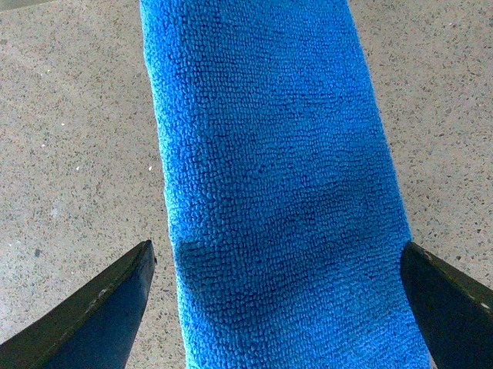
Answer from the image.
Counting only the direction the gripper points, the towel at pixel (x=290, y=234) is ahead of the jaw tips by 0.7 centimetres.
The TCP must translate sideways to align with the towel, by 0.6 centimetres right.
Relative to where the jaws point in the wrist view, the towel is 0.3 centimetres up.
